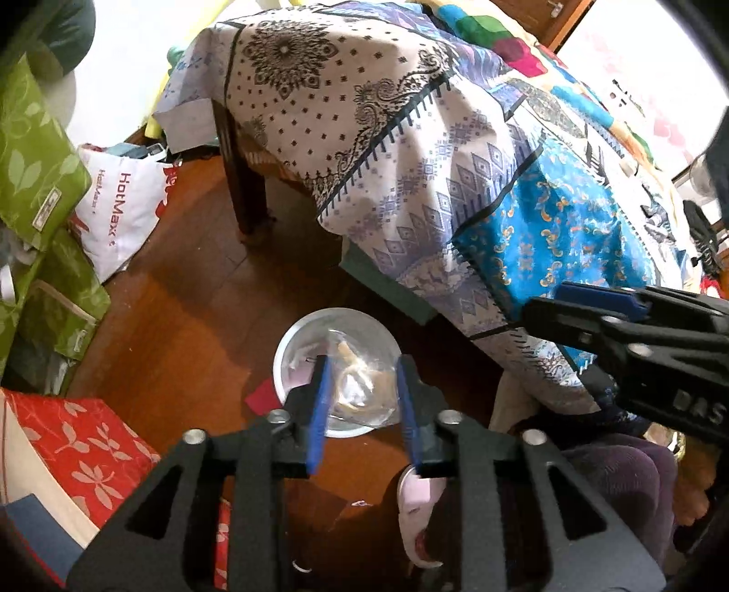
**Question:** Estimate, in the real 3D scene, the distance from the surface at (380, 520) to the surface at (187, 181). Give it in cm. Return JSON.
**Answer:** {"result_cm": 97}

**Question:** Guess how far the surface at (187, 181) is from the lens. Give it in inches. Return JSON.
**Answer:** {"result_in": 24}

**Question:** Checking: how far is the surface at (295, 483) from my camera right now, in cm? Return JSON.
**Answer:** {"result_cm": 46}

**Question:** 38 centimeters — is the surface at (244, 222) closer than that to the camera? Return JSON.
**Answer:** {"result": false}

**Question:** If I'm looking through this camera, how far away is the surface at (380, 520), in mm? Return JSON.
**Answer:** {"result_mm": 459}

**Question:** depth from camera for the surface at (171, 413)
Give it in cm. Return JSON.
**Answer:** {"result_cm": 44}

